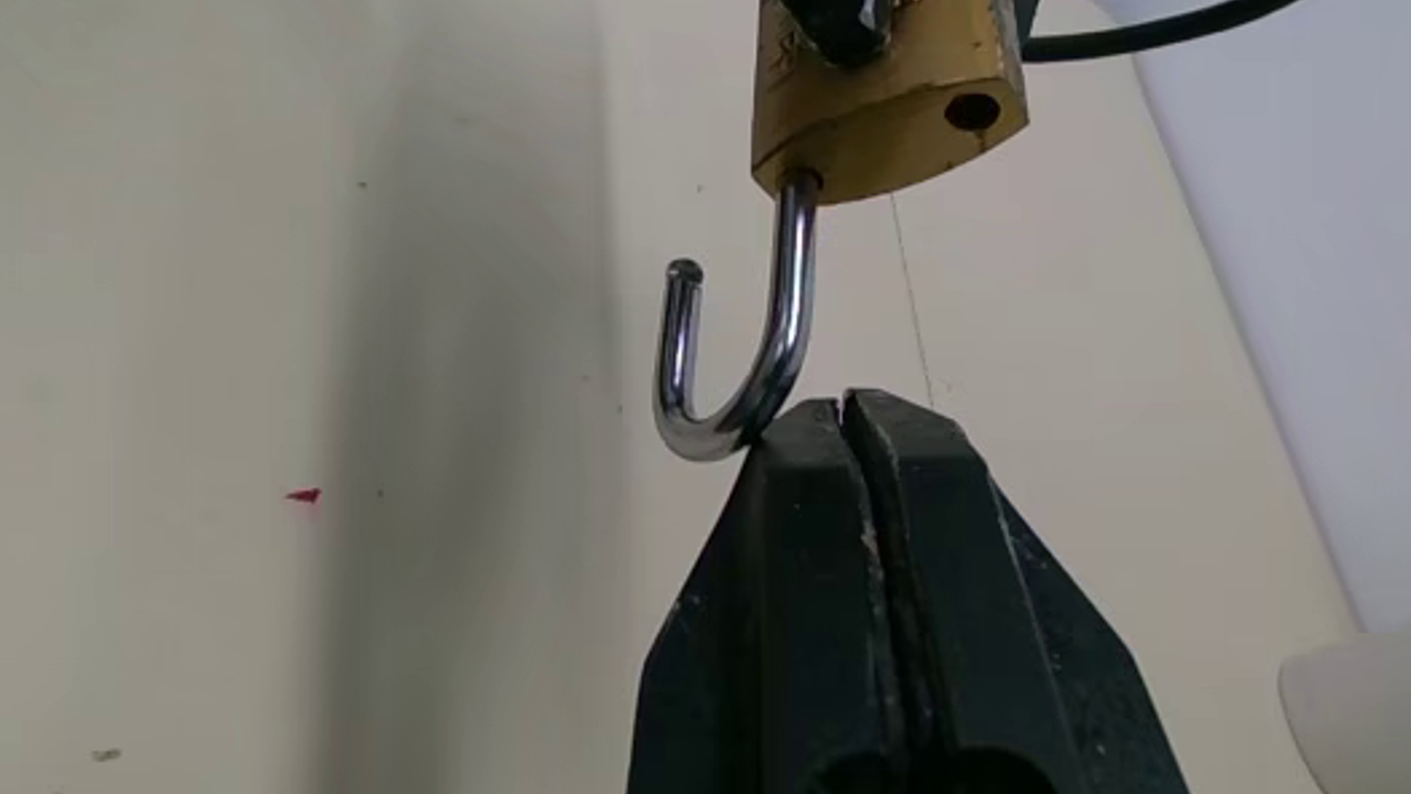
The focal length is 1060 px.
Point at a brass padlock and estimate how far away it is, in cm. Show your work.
Position in the image: (891, 124)
Edges: (755, 130), (1012, 2)
Size in pixels = sqrt((1012 - 755)^2 + (130 - 2)^2) = 287 px
Physical size: about 3.0 cm
Depth = focal length * physical size / size in pixels = 1060 * 3.0 / 287 = 11.1 cm
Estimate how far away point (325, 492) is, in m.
0.212
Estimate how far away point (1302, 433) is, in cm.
64.6
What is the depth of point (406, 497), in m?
0.223
